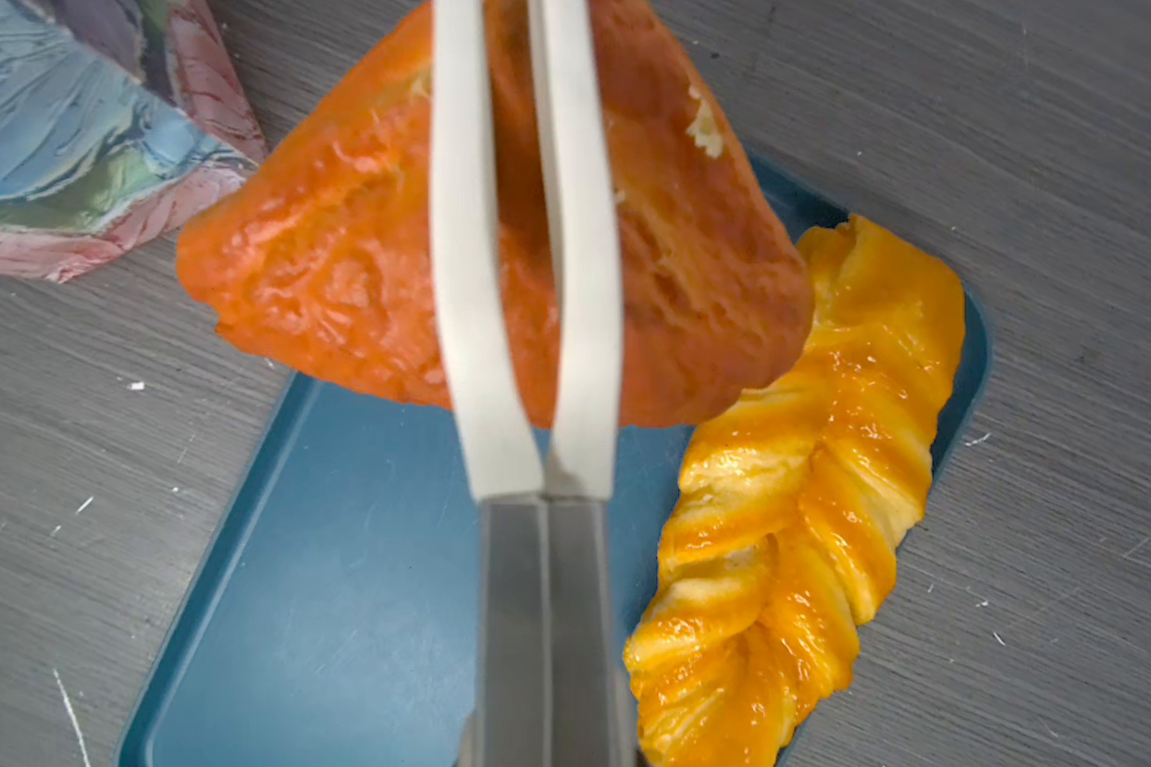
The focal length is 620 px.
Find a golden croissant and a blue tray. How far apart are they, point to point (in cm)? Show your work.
Golden croissant: pixel (804, 478), depth ≈ 25.3 cm
Blue tray: pixel (304, 706), depth ≈ 28.7 cm
Offset in the image plane ≈ 23.8 cm
Depth offset = 28.7 − 25.3 = 3.4 cm
Total distance = √(offset in the image plane² + depth offset²) = √(23.8² + 3.4²) = 24.0 cm
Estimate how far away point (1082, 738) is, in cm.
29.5
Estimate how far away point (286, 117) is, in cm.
27.6
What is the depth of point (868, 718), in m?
0.29
